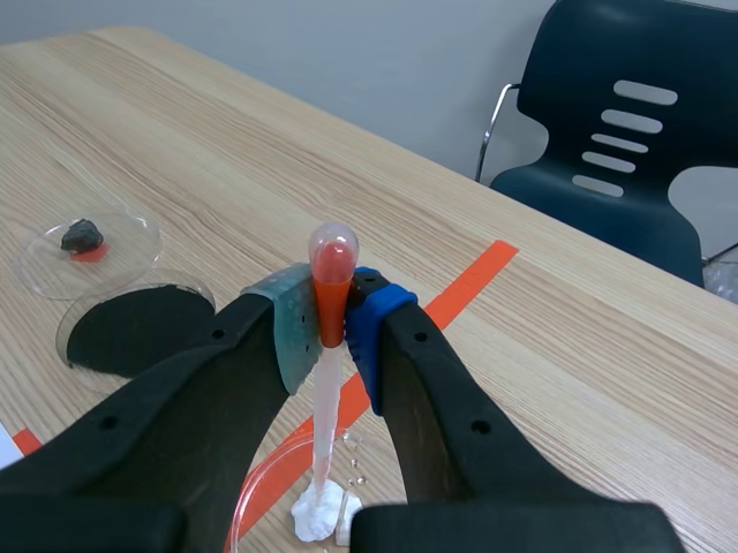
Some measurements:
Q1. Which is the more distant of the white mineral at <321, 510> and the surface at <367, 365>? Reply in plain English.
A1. Comparing the white mineral at <321, 510> with the surface at <367, 365>, the object at greater depth is the white mineral at <321, 510>.

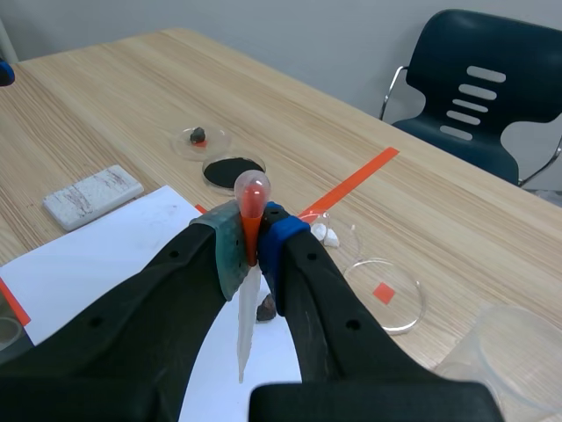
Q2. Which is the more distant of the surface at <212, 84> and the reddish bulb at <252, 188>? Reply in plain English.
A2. Comparing the surface at <212, 84> with the reddish bulb at <252, 188>, the object at greater depth is the surface at <212, 84>.

